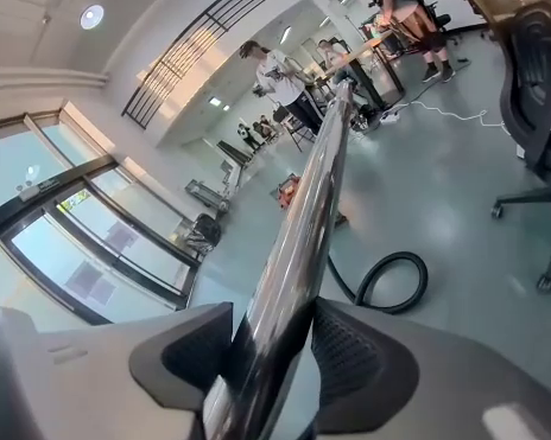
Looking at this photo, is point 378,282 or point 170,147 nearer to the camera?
point 378,282

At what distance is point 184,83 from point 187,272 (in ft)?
13.060

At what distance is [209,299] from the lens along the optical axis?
2.051 metres

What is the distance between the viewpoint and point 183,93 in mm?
3260

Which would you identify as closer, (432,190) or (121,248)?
(432,190)

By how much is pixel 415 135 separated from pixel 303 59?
8.697 meters

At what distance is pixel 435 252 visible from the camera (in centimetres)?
70.0

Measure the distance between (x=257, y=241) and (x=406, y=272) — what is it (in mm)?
1620

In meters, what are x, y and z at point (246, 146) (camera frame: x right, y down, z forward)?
(-1.413, -3.579, 8.289)

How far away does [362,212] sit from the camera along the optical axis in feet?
3.954

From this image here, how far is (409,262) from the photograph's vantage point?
779 mm

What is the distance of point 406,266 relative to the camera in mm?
777

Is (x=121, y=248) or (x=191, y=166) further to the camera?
(x=191, y=166)

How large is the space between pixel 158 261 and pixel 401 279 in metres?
2.981

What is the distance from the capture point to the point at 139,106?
329.4cm

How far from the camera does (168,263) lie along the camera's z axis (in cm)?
259.2

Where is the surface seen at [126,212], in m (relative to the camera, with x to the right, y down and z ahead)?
(-2.395, -0.097, 2.404)

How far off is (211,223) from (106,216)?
5.922 ft

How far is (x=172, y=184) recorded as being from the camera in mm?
3501

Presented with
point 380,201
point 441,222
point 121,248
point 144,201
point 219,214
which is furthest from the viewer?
point 219,214

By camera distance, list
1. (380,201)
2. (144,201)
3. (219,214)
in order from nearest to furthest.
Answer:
1. (380,201)
2. (144,201)
3. (219,214)

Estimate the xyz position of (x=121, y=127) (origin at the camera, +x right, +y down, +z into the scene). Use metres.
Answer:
(-3.472, -2.065, 3.014)

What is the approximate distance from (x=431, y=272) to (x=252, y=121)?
8736 millimetres
